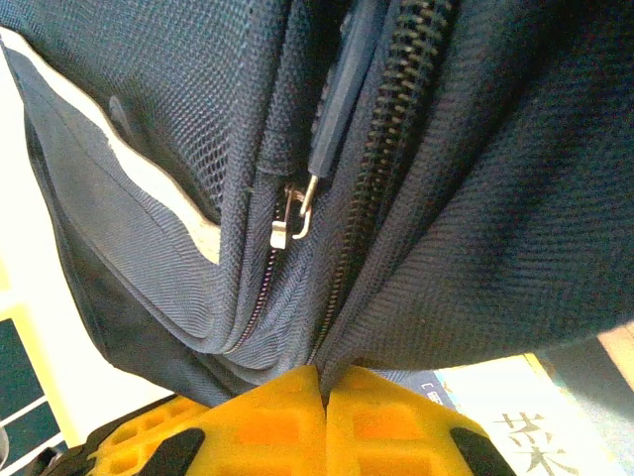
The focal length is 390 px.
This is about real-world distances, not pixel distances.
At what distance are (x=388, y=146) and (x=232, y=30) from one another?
38 millimetres

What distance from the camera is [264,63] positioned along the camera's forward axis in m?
0.070

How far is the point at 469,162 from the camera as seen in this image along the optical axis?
0.062m

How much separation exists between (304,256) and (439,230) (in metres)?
0.036

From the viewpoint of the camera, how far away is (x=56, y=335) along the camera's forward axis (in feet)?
1.510

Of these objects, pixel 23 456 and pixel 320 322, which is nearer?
pixel 320 322

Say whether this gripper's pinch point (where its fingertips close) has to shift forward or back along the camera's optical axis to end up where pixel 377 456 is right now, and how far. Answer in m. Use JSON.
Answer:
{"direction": "back", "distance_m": 0.036}

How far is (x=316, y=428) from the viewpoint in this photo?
63mm

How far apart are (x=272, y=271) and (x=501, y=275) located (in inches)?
2.17

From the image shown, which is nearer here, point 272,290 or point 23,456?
point 272,290

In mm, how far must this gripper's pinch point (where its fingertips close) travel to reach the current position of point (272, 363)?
32

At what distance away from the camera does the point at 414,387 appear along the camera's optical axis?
0.121 metres

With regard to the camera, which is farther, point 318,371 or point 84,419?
point 84,419

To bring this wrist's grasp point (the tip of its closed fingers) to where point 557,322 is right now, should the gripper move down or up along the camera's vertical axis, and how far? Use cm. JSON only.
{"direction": "up", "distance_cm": 2.2}

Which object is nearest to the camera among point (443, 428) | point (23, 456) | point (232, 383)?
point (443, 428)

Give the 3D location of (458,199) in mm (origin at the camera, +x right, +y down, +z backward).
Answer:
(23, -7, -63)

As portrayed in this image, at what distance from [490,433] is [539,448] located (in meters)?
0.012

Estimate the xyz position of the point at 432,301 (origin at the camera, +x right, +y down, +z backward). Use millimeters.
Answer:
(20, 10, -67)

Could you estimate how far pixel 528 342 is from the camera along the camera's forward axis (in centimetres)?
6.1

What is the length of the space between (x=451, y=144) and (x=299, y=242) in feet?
0.140

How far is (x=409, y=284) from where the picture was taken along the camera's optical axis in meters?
0.069

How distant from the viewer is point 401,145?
0.219ft

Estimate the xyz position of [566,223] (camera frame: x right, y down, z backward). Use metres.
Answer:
(0.036, -0.003, -0.056)

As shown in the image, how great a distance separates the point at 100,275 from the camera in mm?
228

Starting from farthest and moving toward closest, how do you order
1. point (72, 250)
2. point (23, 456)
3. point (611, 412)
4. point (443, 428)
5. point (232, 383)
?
point (23, 456), point (72, 250), point (232, 383), point (611, 412), point (443, 428)

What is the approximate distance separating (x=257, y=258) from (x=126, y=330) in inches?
6.65

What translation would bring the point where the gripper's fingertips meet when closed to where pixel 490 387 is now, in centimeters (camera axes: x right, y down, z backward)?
(4.3, 0.3, -0.8)
